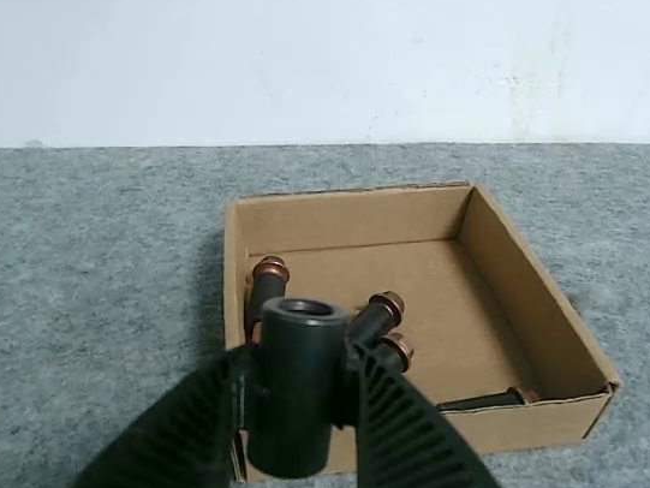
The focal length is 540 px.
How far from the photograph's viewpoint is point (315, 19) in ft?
1.312

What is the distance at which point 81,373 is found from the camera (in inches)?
10.10

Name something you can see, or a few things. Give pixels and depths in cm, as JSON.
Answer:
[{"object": "cardboard box", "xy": [359, 221], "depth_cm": 32.6}, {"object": "black sleeve", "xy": [291, 384], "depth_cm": 11.6}]

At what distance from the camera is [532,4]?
16.00 inches

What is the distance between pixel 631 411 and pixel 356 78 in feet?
0.977

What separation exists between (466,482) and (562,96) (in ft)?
1.431

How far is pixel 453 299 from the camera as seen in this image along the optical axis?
30.1cm

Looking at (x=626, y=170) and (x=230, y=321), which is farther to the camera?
(x=626, y=170)

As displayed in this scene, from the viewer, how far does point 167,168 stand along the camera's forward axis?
1.370 ft

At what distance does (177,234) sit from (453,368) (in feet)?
0.627

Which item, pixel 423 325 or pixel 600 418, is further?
pixel 423 325

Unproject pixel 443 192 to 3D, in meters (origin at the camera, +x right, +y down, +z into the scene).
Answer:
(0.071, -0.031, 0.325)

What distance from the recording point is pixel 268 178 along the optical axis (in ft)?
1.342

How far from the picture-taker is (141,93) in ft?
1.383

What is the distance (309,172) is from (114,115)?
0.529 feet

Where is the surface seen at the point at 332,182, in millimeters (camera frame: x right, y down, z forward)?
(5, -47, 408)

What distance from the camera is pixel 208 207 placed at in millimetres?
376

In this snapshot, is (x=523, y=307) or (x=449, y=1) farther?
(x=449, y=1)
